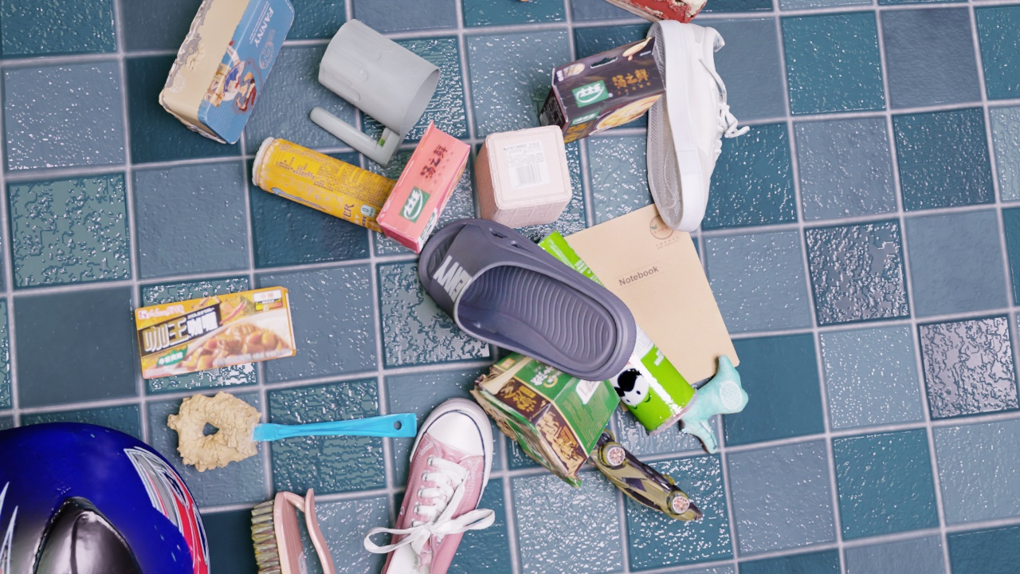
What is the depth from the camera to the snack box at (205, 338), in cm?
77.4
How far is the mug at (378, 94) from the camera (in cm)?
78.5
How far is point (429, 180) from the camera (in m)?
0.73
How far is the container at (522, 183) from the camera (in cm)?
77.2
